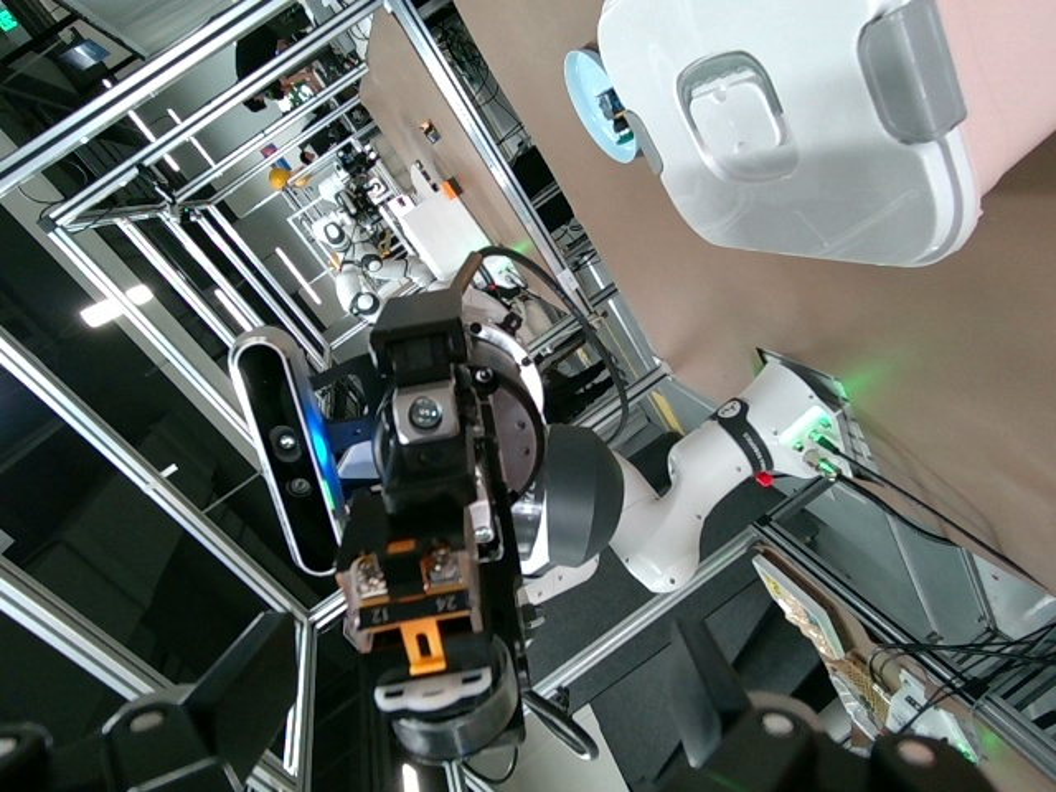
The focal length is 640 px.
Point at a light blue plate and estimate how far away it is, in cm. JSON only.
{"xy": [588, 81], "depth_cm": 98.8}
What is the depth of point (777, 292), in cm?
90.3
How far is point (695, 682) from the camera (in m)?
0.126
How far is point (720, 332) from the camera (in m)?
1.197
